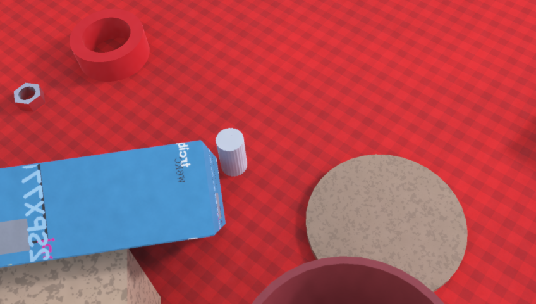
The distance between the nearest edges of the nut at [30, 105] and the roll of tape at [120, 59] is 2.9 cm.
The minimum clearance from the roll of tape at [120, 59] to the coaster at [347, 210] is 14.7 cm.
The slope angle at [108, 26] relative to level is 90°.
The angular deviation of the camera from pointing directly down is 33°.
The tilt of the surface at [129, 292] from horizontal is 88°.
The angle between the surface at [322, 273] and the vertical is 10°.
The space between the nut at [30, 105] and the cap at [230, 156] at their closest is 12.7 cm.
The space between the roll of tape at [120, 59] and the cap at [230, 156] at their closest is 9.3 cm.
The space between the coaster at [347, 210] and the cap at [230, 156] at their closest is 4.2 cm.
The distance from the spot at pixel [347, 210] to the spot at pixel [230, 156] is 7.1 cm.
